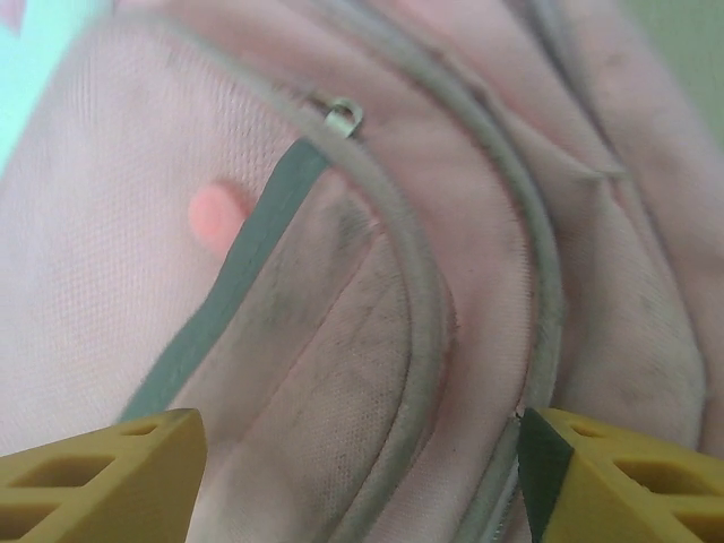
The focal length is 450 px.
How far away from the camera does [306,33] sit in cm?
10.8

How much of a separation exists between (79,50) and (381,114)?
8.6 centimetres

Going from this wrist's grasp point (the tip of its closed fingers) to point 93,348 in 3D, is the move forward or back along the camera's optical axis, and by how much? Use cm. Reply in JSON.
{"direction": "forward", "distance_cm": 2.2}

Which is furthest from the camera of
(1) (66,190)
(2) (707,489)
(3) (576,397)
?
(1) (66,190)

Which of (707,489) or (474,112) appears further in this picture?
(474,112)

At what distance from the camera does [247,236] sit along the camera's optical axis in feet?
0.338

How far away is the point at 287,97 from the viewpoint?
0.105 m

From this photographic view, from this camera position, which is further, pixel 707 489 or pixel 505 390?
pixel 505 390

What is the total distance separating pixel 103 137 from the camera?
0.118 meters

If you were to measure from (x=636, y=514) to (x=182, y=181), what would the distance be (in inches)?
4.43

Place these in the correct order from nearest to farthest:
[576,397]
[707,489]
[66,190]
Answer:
1. [707,489]
2. [576,397]
3. [66,190]

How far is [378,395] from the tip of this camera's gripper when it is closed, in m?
0.008

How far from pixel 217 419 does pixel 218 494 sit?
0.059 ft

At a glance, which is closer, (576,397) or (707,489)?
(707,489)

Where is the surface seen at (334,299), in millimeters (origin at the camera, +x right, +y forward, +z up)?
(-6, 101, -7)

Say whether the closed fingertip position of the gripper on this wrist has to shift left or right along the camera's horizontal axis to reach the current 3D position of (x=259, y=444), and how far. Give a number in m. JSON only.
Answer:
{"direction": "left", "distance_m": 0.024}

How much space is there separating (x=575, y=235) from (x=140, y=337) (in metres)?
0.108

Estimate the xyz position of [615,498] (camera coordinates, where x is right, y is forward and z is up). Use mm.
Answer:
(35, 61, -31)

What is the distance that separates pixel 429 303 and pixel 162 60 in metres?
0.092

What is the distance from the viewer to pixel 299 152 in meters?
0.101

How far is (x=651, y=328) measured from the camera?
89 mm

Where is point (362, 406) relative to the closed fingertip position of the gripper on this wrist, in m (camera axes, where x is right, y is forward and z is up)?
(0.000, 0.002, 0.004)

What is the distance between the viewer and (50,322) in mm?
119

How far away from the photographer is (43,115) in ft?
0.402

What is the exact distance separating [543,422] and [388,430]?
31mm

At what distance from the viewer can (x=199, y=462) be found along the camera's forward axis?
9.3 cm

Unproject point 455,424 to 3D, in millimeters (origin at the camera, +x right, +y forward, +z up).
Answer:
(21, 97, -34)
